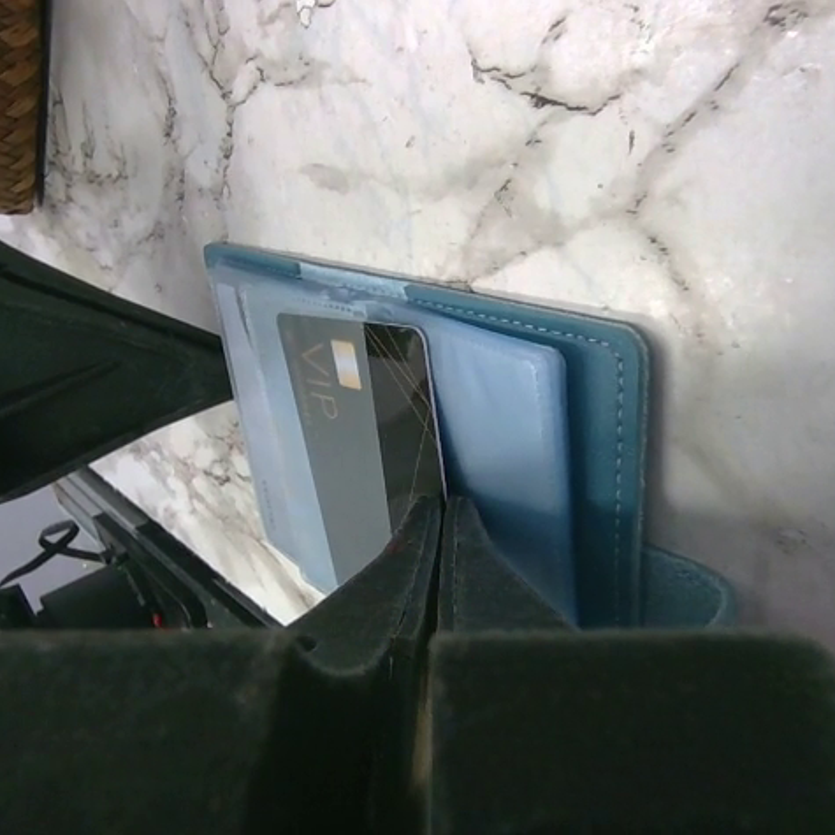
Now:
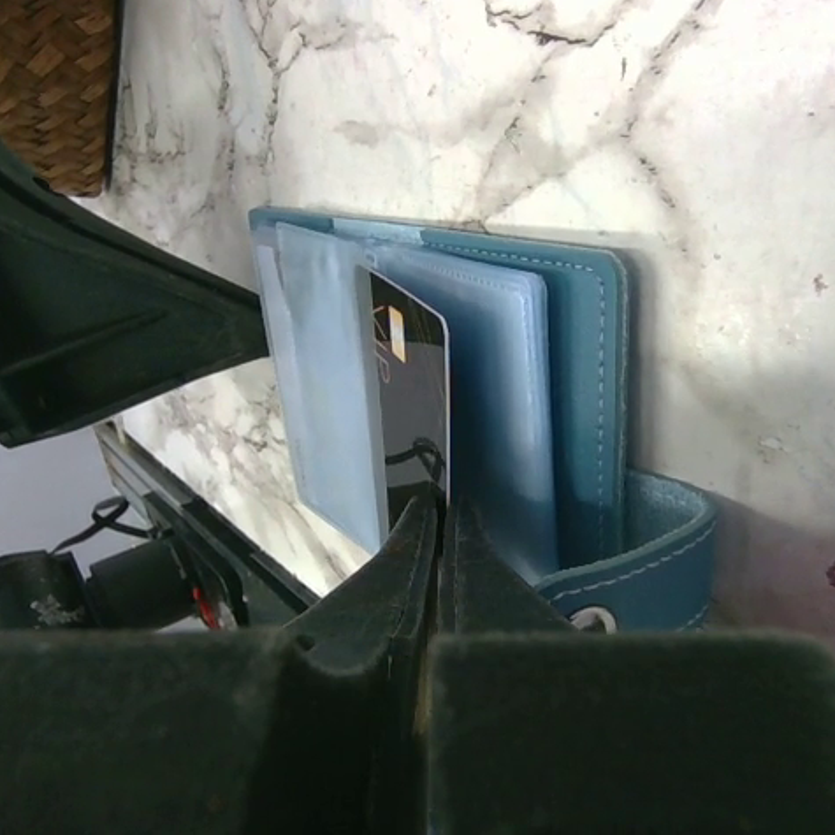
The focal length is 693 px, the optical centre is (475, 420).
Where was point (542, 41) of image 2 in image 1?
[537, 104]
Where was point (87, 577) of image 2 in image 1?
[37, 610]
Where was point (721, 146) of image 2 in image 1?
[742, 234]
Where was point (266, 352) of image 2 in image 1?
[229, 395]
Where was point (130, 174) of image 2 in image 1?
[66, 193]
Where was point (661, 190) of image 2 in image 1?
[673, 272]
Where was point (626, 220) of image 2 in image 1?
[633, 298]
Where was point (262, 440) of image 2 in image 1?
[225, 474]
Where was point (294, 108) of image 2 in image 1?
[252, 143]
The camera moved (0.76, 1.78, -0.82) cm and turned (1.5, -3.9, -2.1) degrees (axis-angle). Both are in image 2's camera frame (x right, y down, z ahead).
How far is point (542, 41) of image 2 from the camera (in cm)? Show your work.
In image 1: (537, 104)
Lens distortion: small
With the camera's turn undone = (537, 104) rotated by (-1.5, 3.9, 2.1) degrees = (595, 126)
Disparity in y = 126 - 41 = 85 px
Pixels from centre = 126 - 420 = -294 px
Depth = (focal length × move down - pixels from centre × move ahead) / disparity = (693 × 1.78 - (-294) × (-0.82)) / 85 = (1233.54 - 241.08) / 85 = 992.46 / 85 = 11.7 cm
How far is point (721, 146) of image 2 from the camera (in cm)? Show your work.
In image 1: (742, 234)
Lens distortion: small
With the camera's turn undone = (742, 234) rotated by (-1.5, 3.9, 2.1) degrees = (802, 259)
Disparity in y = 259 - 146 = 113 px
Pixels from centre = 259 - 420 = -161 px
Depth = (focal length × move down - pixels from centre × move ahead) / disparity = (693 × 1.78 - (-161) × (-0.82)) / 113 = (1233.54 - 132.02) / 113 = 1101.52 / 113 = 9.7 cm
